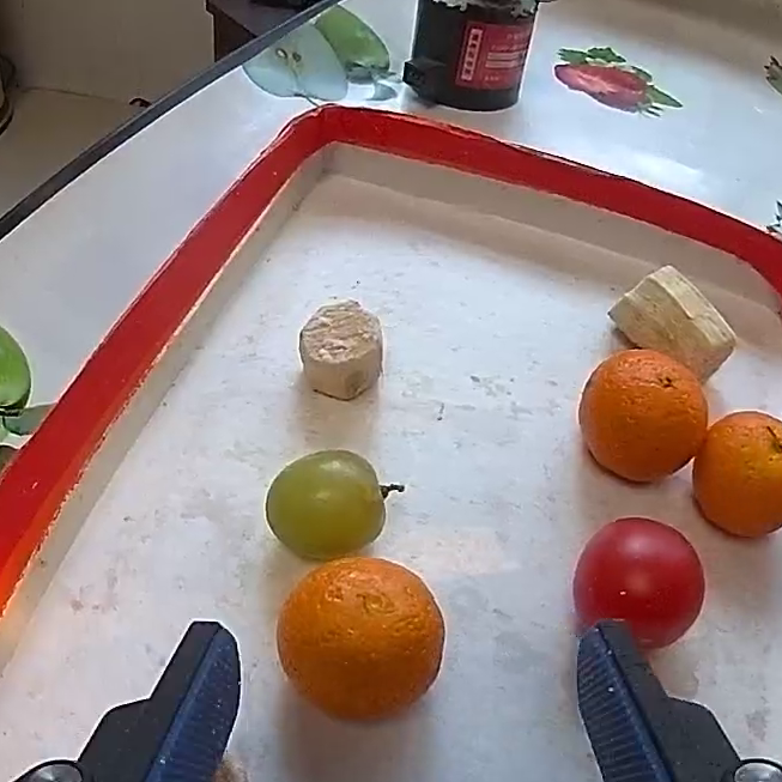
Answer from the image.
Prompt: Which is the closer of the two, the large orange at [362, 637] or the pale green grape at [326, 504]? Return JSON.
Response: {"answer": "large orange"}

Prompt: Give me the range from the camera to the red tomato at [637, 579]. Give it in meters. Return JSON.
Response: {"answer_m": 0.159}

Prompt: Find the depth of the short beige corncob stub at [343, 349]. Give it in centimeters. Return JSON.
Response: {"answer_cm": 20.1}

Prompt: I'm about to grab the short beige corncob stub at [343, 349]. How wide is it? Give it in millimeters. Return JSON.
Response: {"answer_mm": 23}

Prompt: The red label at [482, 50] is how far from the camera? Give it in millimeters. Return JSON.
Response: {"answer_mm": 311}

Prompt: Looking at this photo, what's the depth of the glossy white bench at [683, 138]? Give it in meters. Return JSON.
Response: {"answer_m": 0.350}

